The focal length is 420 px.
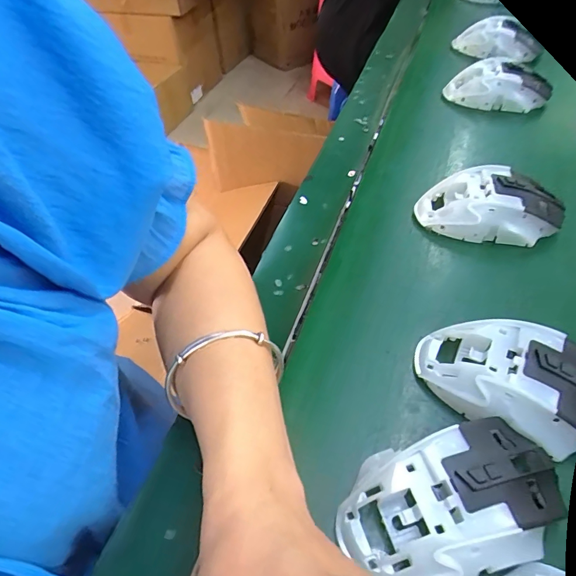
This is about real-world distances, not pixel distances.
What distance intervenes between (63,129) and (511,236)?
32.2cm

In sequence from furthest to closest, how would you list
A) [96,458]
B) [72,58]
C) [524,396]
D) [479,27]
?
[479,27] > [524,396] > [96,458] > [72,58]

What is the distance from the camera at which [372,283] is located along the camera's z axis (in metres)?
0.342

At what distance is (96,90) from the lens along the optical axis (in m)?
0.173

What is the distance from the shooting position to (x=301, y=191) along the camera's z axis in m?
0.402

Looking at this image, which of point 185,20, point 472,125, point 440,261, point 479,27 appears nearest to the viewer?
point 440,261

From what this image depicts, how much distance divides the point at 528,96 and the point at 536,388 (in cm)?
38.9

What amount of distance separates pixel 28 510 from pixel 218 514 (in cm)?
7.3

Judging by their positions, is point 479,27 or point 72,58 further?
point 479,27

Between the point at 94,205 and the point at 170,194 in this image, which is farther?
the point at 170,194

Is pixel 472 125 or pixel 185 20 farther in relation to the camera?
pixel 185 20

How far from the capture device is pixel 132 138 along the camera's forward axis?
180 millimetres

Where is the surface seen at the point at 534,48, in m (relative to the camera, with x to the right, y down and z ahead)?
(0.326, -0.317, 0.549)

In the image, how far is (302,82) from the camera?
1734 millimetres

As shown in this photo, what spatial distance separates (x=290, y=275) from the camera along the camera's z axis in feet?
1.099

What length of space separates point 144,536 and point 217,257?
0.164 m

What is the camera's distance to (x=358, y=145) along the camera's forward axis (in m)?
0.447

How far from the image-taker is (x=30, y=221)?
0.157 m

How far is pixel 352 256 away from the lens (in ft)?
1.188

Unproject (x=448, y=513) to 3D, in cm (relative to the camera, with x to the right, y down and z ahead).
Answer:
(7.6, 10.6, 19.6)

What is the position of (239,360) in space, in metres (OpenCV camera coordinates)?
(-0.026, 0.038, 0.217)

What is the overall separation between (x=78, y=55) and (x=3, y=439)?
150 millimetres

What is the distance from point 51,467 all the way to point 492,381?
8.80 inches
